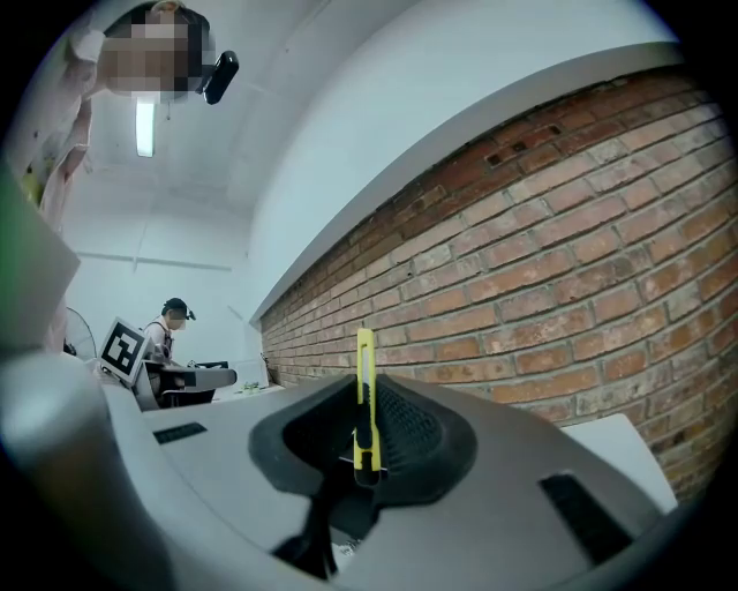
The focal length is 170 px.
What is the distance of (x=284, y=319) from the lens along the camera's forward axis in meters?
1.216

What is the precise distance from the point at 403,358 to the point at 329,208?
551 millimetres

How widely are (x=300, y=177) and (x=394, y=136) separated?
708 millimetres

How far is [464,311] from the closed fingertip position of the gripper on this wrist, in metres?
0.351

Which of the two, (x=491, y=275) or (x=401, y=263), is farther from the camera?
(x=401, y=263)

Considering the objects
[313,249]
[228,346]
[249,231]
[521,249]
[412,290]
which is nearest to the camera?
[521,249]

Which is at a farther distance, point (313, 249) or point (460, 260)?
point (313, 249)

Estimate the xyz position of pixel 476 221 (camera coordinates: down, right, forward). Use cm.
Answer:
(-17.0, 25.3, 36.2)

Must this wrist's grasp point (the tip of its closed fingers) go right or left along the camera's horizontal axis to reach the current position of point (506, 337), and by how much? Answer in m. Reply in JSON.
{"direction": "right", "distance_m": 0.291}

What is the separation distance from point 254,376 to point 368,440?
4.797 ft

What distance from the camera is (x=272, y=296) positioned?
1.132 meters

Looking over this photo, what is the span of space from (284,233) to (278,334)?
0.837 metres

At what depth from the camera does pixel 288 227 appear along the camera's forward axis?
863 mm

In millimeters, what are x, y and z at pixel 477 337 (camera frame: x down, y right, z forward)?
(103, 240, 347)

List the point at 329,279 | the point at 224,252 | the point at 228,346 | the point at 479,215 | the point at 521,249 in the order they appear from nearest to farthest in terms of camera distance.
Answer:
the point at 521,249
the point at 479,215
the point at 329,279
the point at 228,346
the point at 224,252

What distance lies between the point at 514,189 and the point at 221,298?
2557 mm

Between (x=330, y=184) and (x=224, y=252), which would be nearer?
(x=330, y=184)

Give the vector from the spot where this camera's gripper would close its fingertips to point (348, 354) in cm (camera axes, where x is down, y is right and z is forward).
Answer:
(19.6, -8.2, 54.8)

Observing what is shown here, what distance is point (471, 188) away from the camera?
0.368 m

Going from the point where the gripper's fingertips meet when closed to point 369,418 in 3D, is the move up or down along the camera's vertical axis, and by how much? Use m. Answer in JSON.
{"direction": "down", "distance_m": 0.030}

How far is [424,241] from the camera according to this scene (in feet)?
1.509

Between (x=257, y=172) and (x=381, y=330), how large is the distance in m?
2.467

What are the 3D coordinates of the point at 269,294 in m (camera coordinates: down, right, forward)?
(0.022, -0.700, 1.087)

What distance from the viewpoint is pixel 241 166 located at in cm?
153.6

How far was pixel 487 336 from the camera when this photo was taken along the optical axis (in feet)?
1.093

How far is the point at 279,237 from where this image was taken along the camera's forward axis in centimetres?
97.3

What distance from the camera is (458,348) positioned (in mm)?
376
